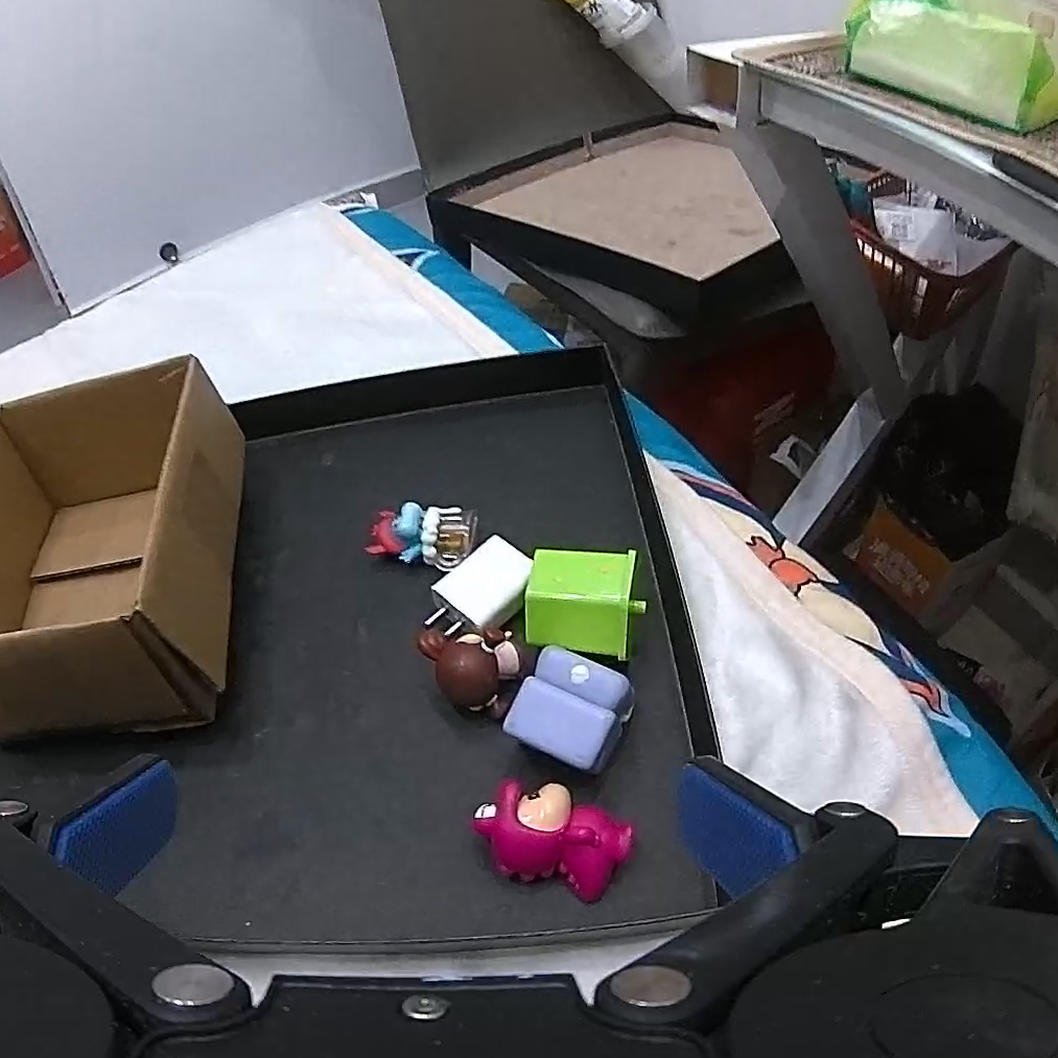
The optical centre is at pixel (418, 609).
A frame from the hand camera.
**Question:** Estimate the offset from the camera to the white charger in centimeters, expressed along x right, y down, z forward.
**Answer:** (3.0, 0.3, 37.9)

